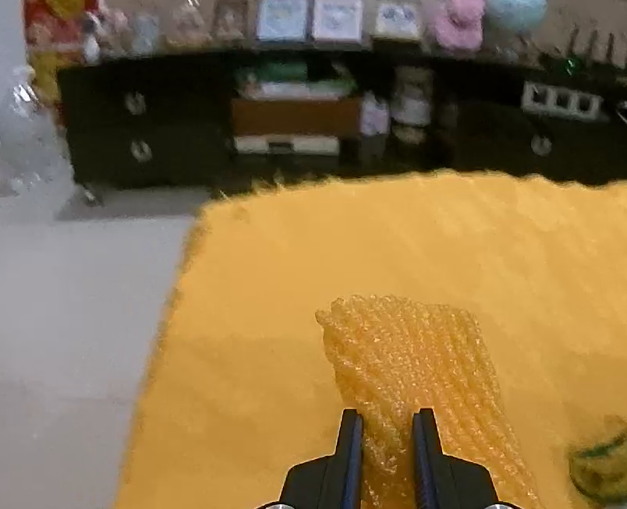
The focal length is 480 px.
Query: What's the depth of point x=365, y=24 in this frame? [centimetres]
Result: 120.1
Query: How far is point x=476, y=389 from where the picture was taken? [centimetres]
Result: 13.2
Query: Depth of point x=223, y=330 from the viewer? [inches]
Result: 13.5
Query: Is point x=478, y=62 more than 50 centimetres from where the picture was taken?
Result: Yes.
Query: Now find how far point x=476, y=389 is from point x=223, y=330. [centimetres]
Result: 24.1
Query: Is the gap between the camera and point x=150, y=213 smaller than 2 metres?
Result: Yes.
